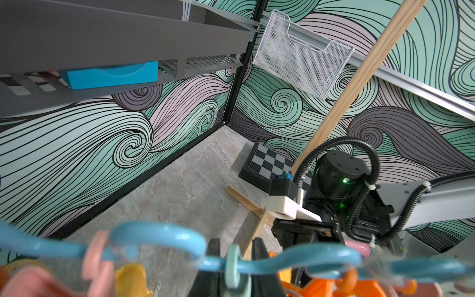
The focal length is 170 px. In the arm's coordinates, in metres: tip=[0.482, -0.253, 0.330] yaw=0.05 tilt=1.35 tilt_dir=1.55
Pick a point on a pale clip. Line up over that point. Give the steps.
Pale clip: pixel (235, 270)
Spot straight below the gripper: below the picture
Gap right in the picture ≈ -0.005 m
Gap up in the picture ≈ -0.018 m (measured parallel to the ground, though from here the point appears above the landing spot)
Picture right, in the arm's axes = (cos(yaw), sin(yaw)) = (cos(0.05), sin(0.05)) = (0.999, 0.050)
Picture up, in the arm's axes = (-sin(yaw), cos(yaw)) = (-0.050, 0.999)
Move = gap right · picture right + gap up · picture up = -0.005 · (0.999, 0.050) + (-0.018) · (-0.050, 0.999) = (-0.004, -0.018) m
Target = tip + move = (0.482, -0.253) + (-0.004, -0.018) = (0.478, -0.271) m
Distance to move = √((-0.004)² + (-0.018)²) = 0.018 m
Lined up to begin with (within 0.02 m)? 0.018 < 0.02, so yes
